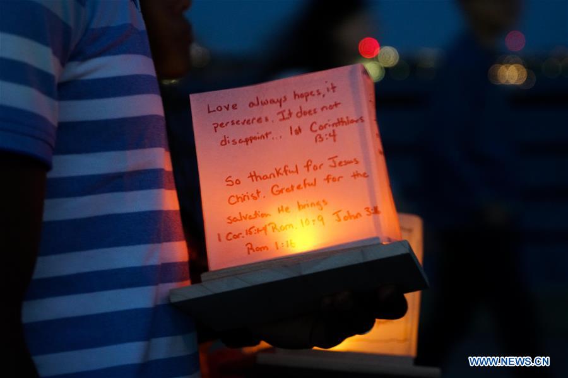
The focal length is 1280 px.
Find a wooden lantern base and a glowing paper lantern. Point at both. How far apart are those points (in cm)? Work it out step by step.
Wooden lantern base: at (296, 283), depth ≈ 95.4 cm
Glowing paper lantern: at (291, 167), depth ≈ 100.8 cm
Offset across the image ≈ 8.8 cm
Depth offset = 100.8 - 95.4 = 5.4 cm
Distance = √(offset across the image² + depth offset²) = √(8.8² + 5.4²) = 10.3 cm
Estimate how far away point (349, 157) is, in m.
0.997
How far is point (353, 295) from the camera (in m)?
0.977
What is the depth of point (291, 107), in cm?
101.1
